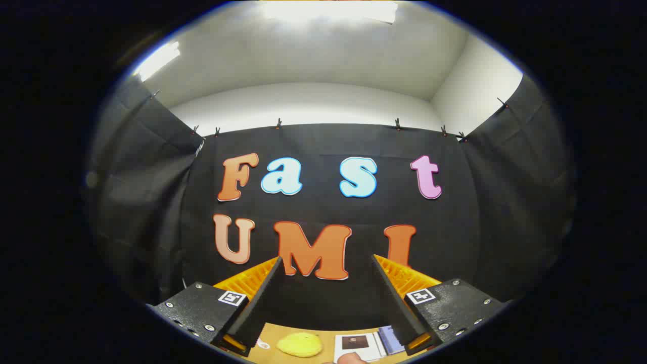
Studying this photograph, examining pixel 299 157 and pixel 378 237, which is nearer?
pixel 378 237

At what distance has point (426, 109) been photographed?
2.189 meters

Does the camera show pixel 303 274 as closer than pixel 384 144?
Yes

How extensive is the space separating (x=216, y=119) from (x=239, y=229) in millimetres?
2021

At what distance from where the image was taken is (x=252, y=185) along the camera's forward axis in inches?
33.42

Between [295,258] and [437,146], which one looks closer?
[295,258]

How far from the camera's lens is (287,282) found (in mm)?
658

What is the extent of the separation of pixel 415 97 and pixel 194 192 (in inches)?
135.16

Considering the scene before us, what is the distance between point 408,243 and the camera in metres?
0.714

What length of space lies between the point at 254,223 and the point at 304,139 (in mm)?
610

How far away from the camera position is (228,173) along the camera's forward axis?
887 millimetres

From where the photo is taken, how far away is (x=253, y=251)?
71.6 centimetres

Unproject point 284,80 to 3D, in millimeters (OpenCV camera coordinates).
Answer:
(-695, -1964, 2013)

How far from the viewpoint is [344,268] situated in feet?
2.237

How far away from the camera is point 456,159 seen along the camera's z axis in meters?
0.895

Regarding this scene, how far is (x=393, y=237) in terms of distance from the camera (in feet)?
2.389

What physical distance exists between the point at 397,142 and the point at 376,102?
5.388 ft

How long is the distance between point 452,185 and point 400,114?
1779mm

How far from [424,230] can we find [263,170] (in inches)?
37.62

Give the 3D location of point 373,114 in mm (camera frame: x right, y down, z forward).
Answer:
(621, -1170, 1998)

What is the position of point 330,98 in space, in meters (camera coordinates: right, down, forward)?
(0.027, -1.445, 2.013)
